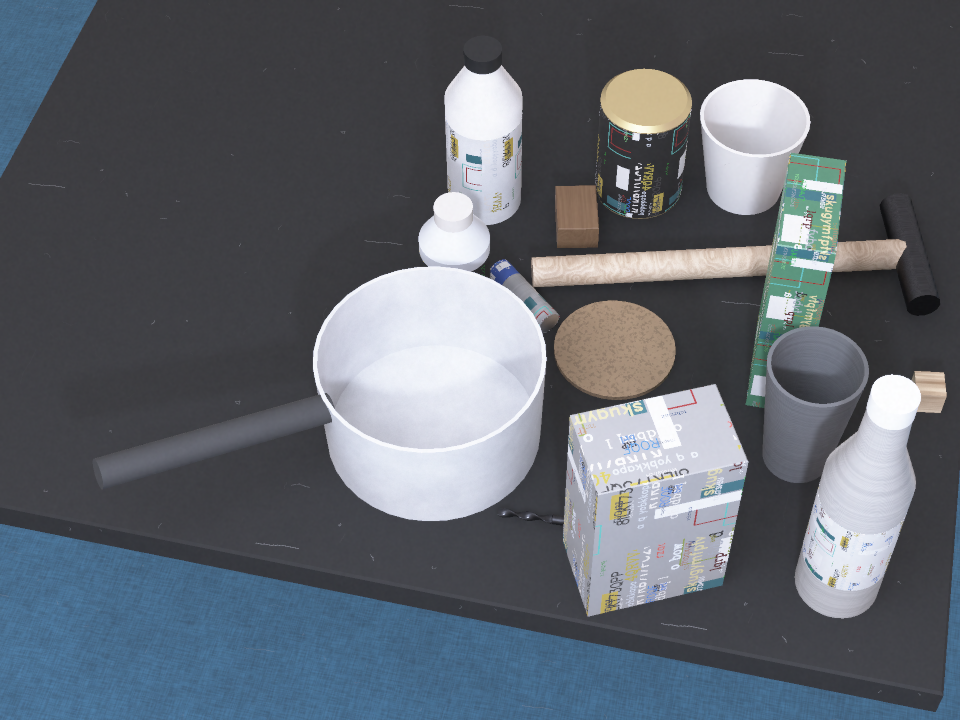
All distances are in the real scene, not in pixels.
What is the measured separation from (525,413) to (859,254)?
13.78 inches

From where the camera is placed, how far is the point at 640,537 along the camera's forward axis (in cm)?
113.3

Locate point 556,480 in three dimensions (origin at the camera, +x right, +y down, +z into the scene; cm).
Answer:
(5.8, 9.1, 127.5)

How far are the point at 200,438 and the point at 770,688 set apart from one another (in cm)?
114.0

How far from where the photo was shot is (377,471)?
47.82 inches

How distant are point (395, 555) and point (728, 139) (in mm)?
481

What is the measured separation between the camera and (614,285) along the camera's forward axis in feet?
4.558

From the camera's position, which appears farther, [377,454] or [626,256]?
[626,256]

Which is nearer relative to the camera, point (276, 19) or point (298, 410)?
point (298, 410)

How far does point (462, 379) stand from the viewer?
1.328 m

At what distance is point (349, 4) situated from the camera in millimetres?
1600

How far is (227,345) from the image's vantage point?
1.356 metres

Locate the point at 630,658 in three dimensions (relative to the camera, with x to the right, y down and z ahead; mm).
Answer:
(189, 376, 2124)

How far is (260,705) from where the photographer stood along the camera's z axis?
209.1 centimetres

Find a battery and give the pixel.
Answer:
(526, 293)

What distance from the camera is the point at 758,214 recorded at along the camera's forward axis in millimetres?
1435

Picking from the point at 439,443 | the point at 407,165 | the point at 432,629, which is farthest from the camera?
the point at 432,629

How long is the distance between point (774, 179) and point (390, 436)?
0.387 m

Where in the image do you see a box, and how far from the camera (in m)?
(651, 498), 1.096 m
